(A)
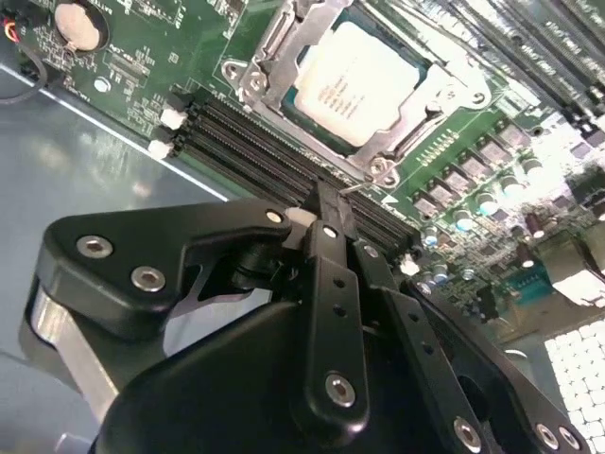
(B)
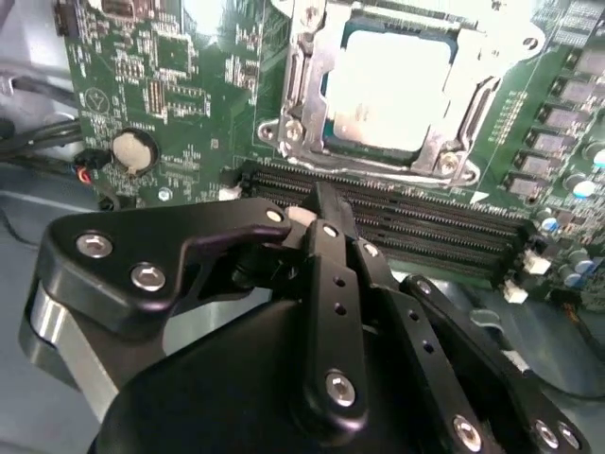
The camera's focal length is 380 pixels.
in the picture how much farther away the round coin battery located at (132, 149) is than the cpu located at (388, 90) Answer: 1.5 in
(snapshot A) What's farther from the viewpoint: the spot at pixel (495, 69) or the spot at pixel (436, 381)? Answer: the spot at pixel (495, 69)
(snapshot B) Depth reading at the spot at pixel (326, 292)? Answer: 3.4 in
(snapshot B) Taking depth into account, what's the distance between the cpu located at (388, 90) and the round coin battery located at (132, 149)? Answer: 4.9 in
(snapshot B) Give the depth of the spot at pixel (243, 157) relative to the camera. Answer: 7.3 in
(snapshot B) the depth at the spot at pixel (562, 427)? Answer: 3.2 in
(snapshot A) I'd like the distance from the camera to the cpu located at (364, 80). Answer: 6.2 in
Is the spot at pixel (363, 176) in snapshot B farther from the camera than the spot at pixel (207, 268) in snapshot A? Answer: yes
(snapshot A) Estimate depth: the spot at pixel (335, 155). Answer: 7.5 in
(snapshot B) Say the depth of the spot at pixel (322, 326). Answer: 2.9 in
